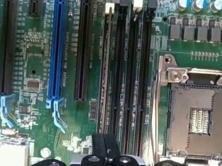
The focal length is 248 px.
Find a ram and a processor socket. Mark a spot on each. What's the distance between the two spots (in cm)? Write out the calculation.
Ram: pixel (106, 69), depth ~ 19.8 cm
Processor socket: pixel (200, 117), depth ~ 19.5 cm
Offset in the image plane ~ 8.4 cm
Depth offset = 19.8 - 19.5 = 0.3 cm
Total distance = sqrt(offset in the image plane**2 + depth offset**2) = sqrt(8.4**2 + 0.3**2) = 8.4 cm
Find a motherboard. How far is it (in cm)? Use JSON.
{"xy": [32, 53], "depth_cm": 20.3}
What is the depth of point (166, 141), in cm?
19.6
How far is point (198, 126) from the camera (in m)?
0.195
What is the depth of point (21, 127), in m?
0.204
